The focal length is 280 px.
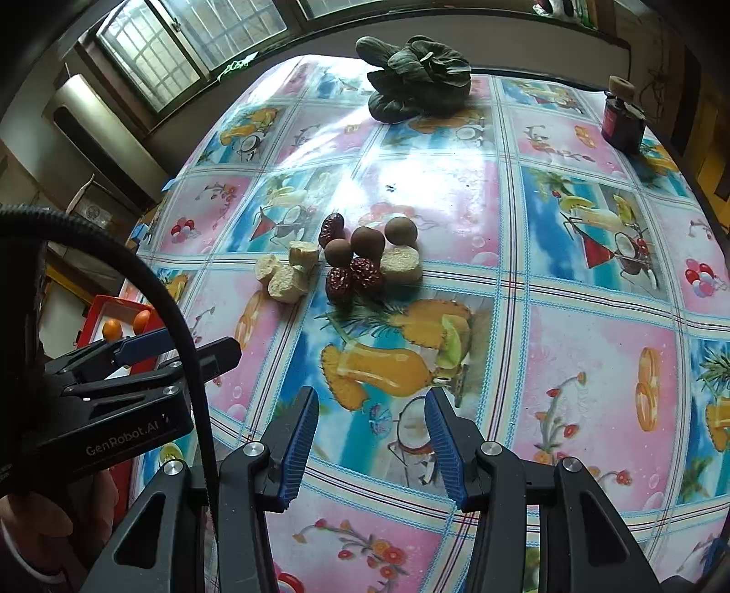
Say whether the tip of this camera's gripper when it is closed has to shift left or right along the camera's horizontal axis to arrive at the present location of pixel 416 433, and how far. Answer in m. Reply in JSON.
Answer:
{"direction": "right", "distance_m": 0.027}

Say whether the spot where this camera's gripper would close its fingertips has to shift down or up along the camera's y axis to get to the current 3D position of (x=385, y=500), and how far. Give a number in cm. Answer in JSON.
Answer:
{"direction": "down", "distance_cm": 6.4}

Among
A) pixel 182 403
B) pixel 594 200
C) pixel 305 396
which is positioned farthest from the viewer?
pixel 594 200

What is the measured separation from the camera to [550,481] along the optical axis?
0.062 meters

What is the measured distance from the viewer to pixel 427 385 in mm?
159

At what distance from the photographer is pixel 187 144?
1.258 m

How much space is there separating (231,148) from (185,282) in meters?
0.216

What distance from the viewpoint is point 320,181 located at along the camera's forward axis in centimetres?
26.7

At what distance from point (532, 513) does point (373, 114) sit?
427 mm

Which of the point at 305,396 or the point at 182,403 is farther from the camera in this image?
the point at 305,396

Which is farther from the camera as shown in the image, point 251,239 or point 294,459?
point 251,239

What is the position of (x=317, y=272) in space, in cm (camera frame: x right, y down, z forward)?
(-3.9, -4.1, 21.6)

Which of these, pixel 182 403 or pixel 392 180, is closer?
pixel 182 403

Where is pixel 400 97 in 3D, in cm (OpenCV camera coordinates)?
(4.1, -28.6, 26.8)

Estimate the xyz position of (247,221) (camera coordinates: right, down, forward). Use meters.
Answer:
(-0.134, -0.116, 0.281)

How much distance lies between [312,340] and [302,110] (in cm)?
36.7

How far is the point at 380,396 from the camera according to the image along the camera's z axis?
0.165 meters

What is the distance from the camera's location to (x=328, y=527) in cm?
13.9

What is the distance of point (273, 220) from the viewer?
0.866 ft

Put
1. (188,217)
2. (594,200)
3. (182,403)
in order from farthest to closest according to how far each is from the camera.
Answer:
(188,217) > (594,200) > (182,403)

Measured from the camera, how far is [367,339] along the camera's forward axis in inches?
7.16

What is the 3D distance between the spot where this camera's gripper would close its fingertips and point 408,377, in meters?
0.042

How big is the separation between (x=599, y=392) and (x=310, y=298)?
0.209m

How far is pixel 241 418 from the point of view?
0.185 m

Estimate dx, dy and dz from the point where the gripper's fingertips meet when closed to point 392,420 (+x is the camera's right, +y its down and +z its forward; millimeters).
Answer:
(13, 20, 28)

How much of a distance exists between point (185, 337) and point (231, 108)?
1.782ft

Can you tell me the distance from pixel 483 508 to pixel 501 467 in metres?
0.013
